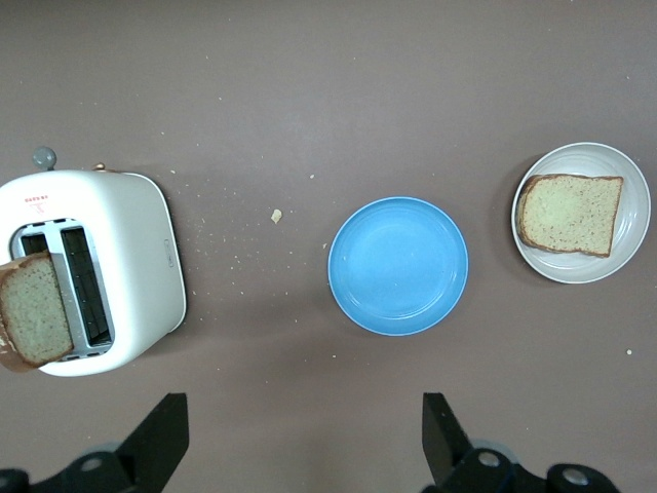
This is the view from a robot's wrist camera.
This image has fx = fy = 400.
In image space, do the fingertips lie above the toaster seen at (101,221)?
No.
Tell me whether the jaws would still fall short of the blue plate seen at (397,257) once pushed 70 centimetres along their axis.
No.
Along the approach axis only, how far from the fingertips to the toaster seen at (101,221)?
25.4 centimetres in the pointing direction.
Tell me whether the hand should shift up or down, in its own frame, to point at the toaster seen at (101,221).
You'd move up.
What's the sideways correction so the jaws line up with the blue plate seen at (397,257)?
Roughly 10.5 centimetres right.
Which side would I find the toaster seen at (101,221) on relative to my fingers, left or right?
Left, I think.
